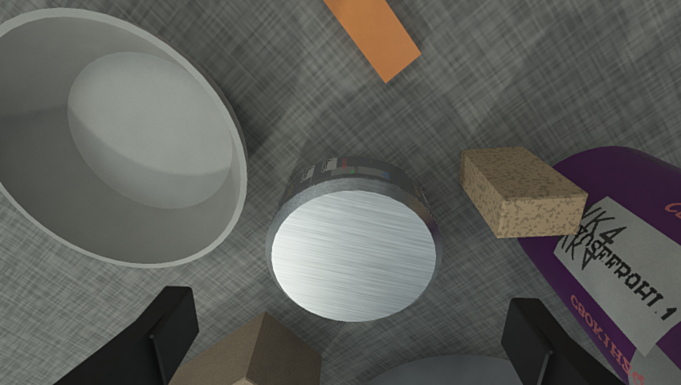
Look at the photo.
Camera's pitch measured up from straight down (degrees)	27
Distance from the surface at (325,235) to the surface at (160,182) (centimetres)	9.1
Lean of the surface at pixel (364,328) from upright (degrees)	90
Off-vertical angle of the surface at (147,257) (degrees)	10
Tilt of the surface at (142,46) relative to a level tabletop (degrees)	58
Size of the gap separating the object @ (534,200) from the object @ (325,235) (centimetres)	1.9
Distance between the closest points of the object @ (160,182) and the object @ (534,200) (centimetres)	9.7
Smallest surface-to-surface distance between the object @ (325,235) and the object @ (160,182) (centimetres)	1.5
